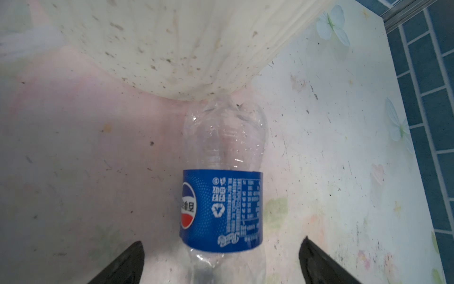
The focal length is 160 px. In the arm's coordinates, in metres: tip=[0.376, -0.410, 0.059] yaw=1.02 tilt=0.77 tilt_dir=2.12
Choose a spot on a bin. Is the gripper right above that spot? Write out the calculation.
Bin: pixel (184, 49)
Where the gripper would land: (219, 247)
Gap right in the picture: about -0.029 m
Gap up in the picture: about 0.099 m
Picture right, in the arm's axes = (cos(yaw), sin(yaw)) = (cos(1.02), sin(1.02)) = (0.523, 0.852)
Picture up, in the arm's axes = (-sin(yaw), cos(yaw)) = (-0.852, 0.523)
Move = gap right * picture right + gap up * picture up = -0.029 * (0.523, 0.852) + 0.099 * (-0.852, 0.523) = (-0.100, 0.027) m
Target = tip + move = (0.376, -0.410) + (-0.100, 0.027) = (0.276, -0.383) m
Length of the move = sqrt((-0.100)^2 + 0.027^2) = 0.104 m
Lined up (within 0.02 m)? 0.104 >= 0.02, so no
